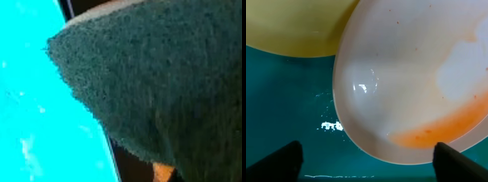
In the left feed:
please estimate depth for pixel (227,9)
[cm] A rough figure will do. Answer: 8 cm.
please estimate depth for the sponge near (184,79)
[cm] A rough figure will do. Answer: 8 cm.
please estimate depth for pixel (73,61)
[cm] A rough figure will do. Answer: 9 cm.
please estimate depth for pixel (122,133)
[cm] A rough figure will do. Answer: 9 cm.
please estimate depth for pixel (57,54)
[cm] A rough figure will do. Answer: 10 cm.
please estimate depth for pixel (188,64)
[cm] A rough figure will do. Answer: 8 cm.
